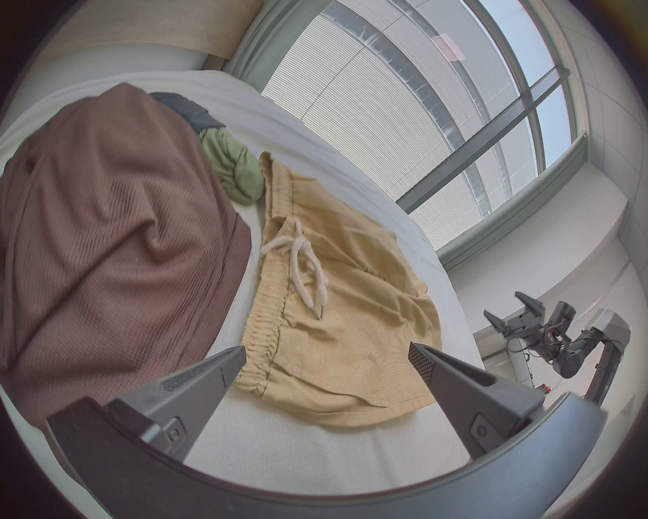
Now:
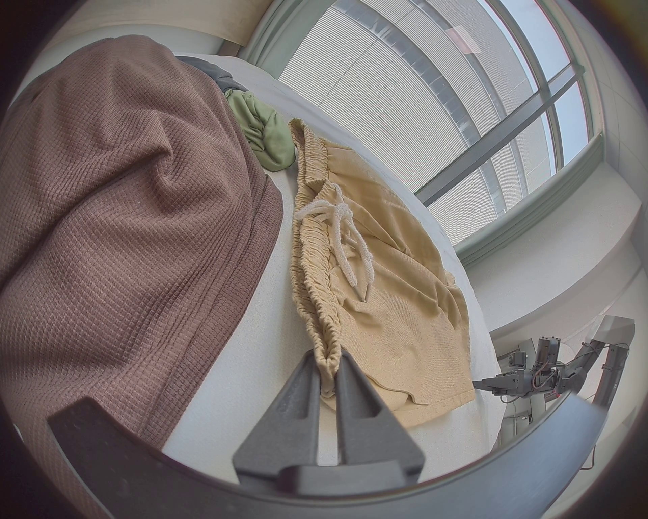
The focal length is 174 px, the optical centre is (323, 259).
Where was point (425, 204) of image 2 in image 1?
[408, 210]
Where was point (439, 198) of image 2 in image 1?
[424, 203]
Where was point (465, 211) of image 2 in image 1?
[449, 215]
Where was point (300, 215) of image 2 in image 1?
[264, 250]
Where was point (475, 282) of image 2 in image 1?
[461, 283]
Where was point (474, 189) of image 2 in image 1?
[459, 192]
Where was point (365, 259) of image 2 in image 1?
[319, 285]
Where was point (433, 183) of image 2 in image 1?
[417, 189]
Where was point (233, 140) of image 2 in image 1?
[206, 187]
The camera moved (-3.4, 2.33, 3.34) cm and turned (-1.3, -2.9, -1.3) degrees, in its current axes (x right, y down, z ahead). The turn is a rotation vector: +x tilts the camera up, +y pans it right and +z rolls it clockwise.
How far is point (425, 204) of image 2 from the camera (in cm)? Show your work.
Match in image 1: (408, 210)
Lens distortion: too large to triangulate
Depth by eye: about 126.0 cm
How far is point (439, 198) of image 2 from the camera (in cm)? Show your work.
Match in image 1: (424, 203)
Lens distortion: too large to triangulate
Depth by eye: about 122.3 cm
